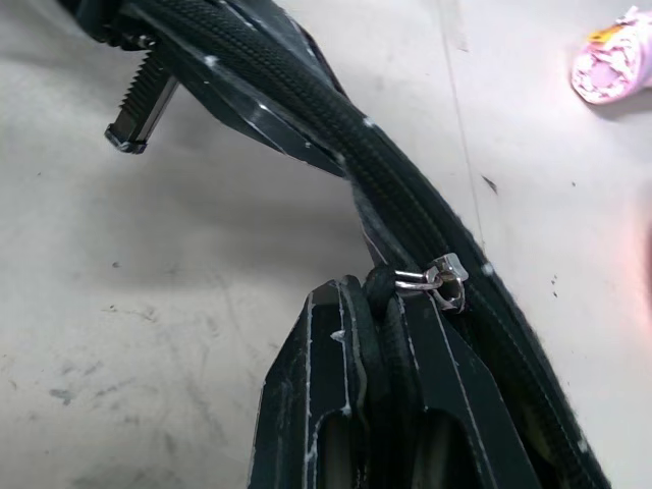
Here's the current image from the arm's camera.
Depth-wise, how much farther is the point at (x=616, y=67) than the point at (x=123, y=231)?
Around 12.1 cm.

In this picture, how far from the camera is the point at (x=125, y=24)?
Around 10.1 cm.

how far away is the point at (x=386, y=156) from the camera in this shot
Around 8.5 cm.

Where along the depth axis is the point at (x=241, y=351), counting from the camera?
Around 17.1 cm.

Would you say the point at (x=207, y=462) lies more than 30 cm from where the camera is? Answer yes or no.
No.

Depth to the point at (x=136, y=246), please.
Around 16.9 cm.

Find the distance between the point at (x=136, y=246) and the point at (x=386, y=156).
Around 12.6 cm.

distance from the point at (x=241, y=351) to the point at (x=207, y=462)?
Around 4.3 cm.

